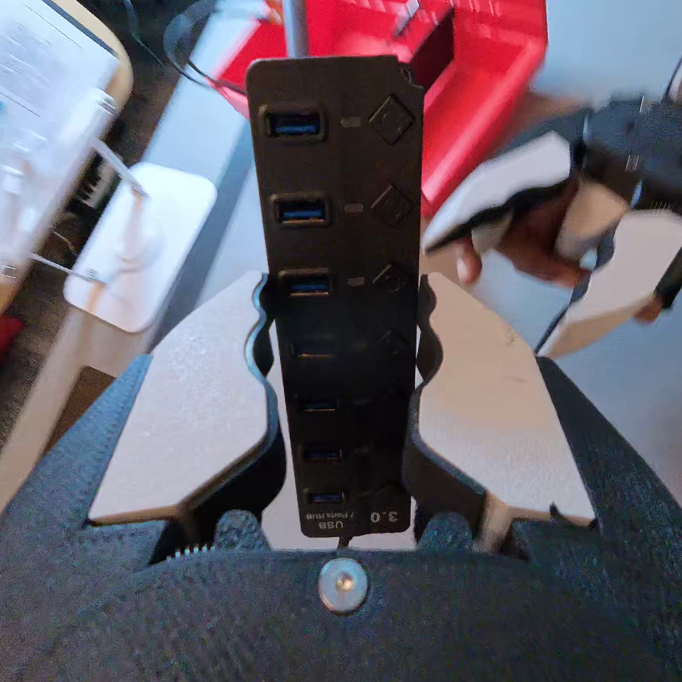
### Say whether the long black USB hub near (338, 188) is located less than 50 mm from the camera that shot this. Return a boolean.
false

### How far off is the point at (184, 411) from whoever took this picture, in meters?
roughly 0.080 m

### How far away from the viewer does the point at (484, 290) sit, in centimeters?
roughly 39.6 cm

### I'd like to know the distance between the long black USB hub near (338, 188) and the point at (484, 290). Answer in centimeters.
roughly 31.7 cm

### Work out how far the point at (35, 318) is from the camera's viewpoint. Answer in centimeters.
roughly 162.9 cm

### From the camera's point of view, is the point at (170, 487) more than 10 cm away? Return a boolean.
false

